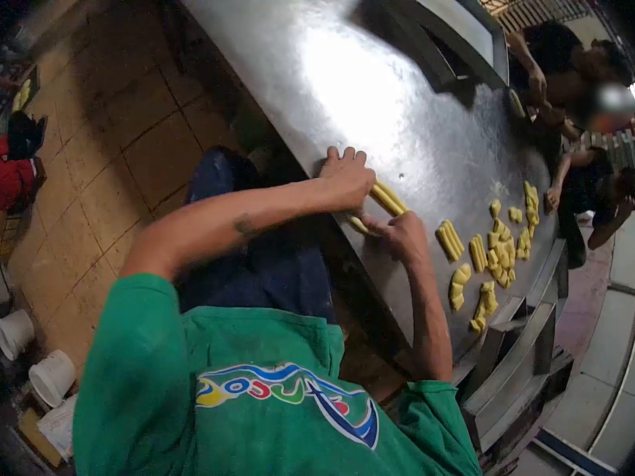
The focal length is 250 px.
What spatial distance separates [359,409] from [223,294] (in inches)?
11.08

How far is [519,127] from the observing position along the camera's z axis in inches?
23.71

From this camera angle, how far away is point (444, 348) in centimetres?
33.4

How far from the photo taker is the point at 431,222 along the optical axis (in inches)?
18.70

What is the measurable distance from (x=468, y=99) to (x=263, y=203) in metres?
0.636

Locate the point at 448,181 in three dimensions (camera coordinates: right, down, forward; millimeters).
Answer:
(295, -131, 486)

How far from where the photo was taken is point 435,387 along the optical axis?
0.896 feet

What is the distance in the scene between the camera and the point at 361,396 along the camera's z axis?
300 mm

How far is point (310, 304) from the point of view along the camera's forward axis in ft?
1.376

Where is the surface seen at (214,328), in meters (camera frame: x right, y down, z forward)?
(-0.167, 0.146, 0.350)

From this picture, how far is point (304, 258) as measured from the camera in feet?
1.446

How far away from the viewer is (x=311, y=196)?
0.990 ft

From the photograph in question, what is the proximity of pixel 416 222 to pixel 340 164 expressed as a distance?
0.158 metres

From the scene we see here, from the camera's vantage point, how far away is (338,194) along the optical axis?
1.054 ft

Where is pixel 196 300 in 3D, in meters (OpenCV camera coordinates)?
(-0.208, 0.107, 0.374)
